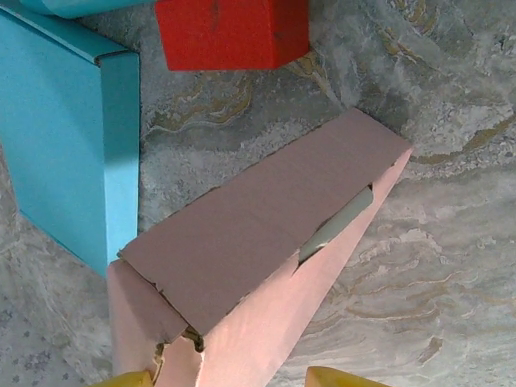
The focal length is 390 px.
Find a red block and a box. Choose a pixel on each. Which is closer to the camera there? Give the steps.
Red block: pixel (207, 34), depth ≈ 16.3 cm
Box: pixel (216, 292), depth ≈ 9.8 cm
Compare the depths: 9.8 < 16.3
Answer: box
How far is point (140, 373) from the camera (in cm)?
8.8
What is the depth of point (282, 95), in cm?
19.0
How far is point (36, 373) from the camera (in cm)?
74.4
